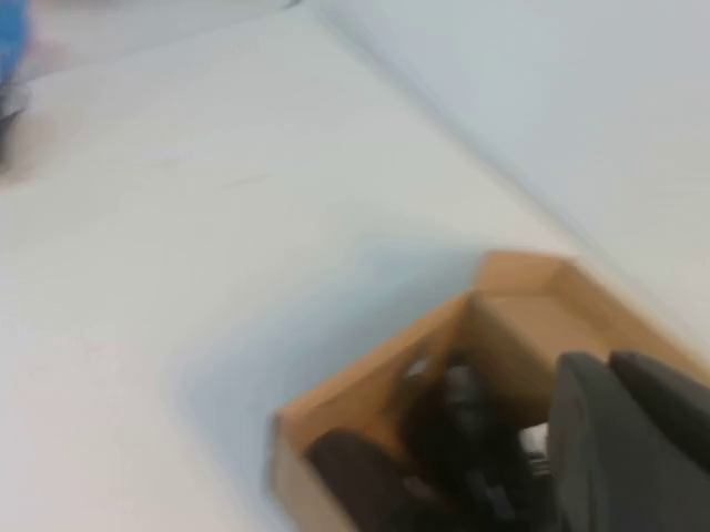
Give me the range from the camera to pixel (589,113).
28.4in
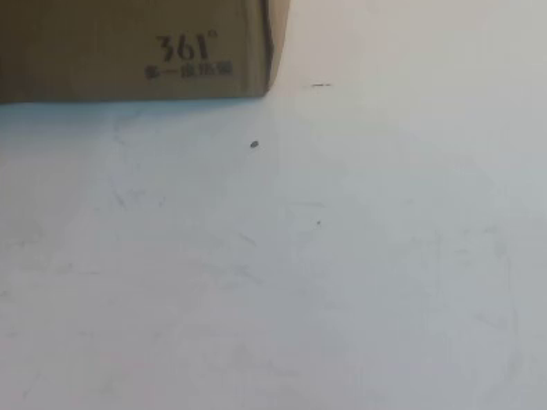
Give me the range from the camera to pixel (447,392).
9.8in
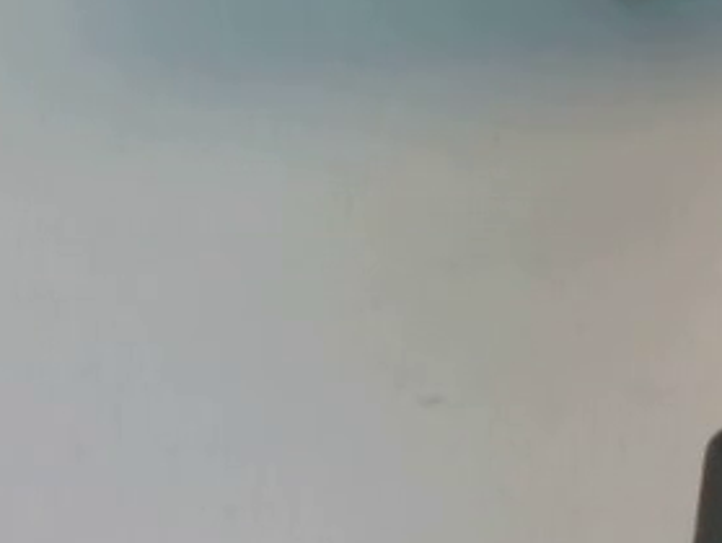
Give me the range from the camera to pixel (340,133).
15.3in
